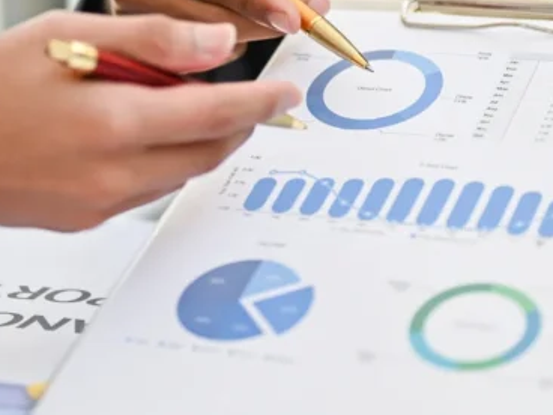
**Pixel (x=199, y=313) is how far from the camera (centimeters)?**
109.9 cm

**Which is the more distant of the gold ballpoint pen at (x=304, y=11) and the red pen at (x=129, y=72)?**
The gold ballpoint pen

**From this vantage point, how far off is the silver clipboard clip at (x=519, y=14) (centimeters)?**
124.9 cm

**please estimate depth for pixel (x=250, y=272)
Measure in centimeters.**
111.3 cm

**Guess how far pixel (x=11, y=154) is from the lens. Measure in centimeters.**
104.7 cm

